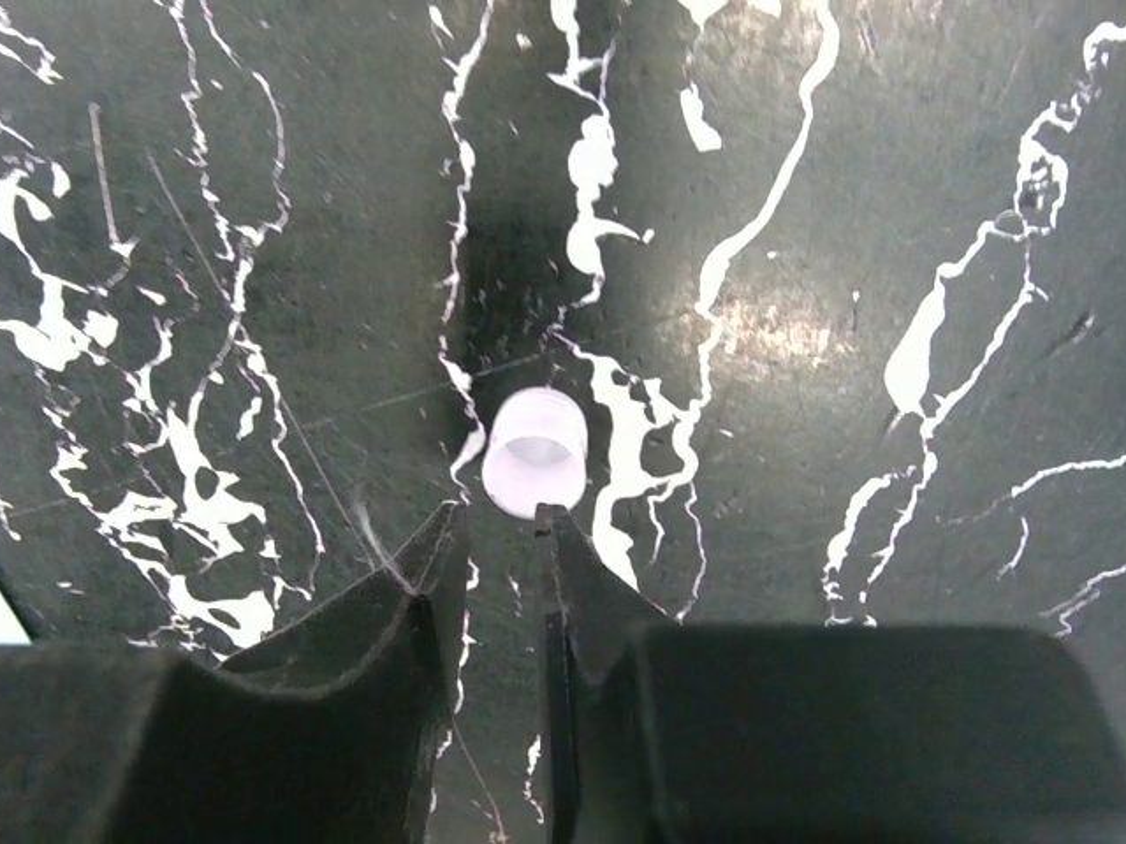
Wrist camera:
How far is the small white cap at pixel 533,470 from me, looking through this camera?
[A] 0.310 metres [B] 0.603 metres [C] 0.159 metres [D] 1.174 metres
[C] 0.159 metres
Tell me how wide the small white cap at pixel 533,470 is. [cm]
2.0 centimetres
